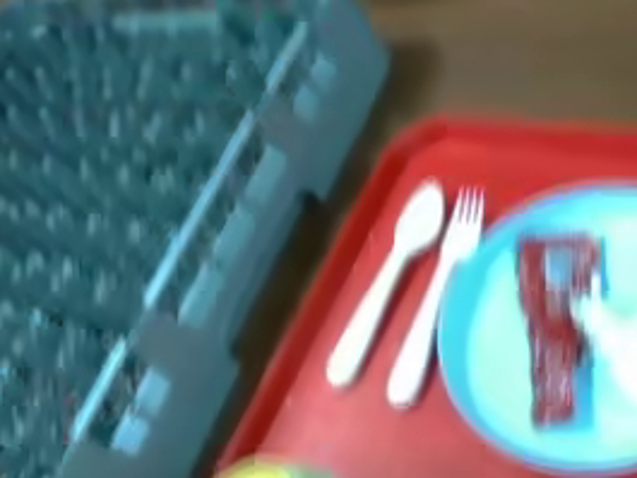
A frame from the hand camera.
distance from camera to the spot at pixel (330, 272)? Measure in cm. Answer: Roughly 57.2 cm.
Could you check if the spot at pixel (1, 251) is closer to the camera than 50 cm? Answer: Nope.
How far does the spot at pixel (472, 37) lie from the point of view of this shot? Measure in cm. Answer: Roughly 66.0 cm.
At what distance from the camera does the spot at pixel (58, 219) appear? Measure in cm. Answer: Roughly 73.9 cm.
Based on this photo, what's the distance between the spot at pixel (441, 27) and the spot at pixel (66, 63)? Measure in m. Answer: Roughly 0.423 m.
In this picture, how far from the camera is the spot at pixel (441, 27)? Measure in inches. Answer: Roughly 27.1 in.
